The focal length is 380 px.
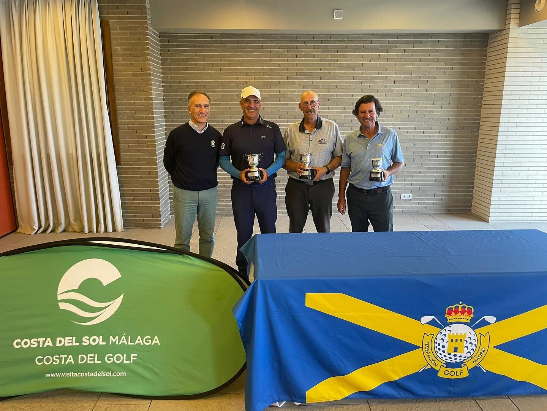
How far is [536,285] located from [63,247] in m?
2.39

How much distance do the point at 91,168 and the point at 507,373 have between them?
15.4ft

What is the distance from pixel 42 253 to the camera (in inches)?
77.3

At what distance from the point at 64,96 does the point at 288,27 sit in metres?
2.93

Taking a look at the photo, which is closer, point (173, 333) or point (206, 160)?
point (173, 333)

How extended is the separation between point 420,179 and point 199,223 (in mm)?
3878

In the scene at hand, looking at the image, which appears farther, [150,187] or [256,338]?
[150,187]

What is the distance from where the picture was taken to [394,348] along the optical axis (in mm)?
1891

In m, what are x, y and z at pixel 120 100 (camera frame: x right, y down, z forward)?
(-1.94, -1.33, 4.76)

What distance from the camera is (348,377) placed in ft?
6.30

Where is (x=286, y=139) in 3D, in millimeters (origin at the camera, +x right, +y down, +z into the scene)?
(120, -584, 3348)

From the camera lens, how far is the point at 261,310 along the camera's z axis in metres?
1.76

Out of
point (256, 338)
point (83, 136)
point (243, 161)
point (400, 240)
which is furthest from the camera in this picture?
point (83, 136)

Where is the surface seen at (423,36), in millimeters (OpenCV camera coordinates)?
(2125, -2394, 5324)

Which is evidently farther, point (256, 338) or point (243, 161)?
point (243, 161)

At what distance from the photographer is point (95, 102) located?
457 cm

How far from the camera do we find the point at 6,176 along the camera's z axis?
15.9 feet

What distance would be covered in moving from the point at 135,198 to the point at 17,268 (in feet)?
10.5

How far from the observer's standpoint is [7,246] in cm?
439

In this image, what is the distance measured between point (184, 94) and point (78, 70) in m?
1.39

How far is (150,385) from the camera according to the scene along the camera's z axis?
1.98 m

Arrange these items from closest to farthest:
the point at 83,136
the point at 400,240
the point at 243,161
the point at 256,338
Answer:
the point at 256,338, the point at 400,240, the point at 243,161, the point at 83,136

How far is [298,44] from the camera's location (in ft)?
17.4
